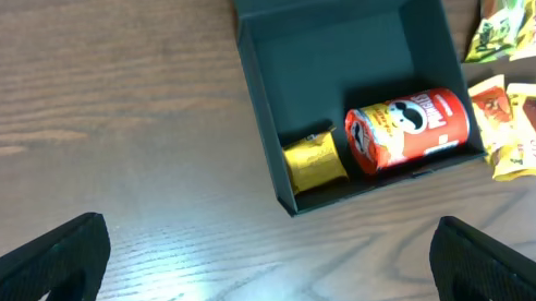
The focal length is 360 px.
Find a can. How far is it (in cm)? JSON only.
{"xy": [399, 130], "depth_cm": 33.5}
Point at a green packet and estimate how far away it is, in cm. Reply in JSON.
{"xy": [510, 36], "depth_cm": 39.9}
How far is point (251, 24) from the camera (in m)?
0.334
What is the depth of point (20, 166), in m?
0.356
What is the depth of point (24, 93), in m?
0.362
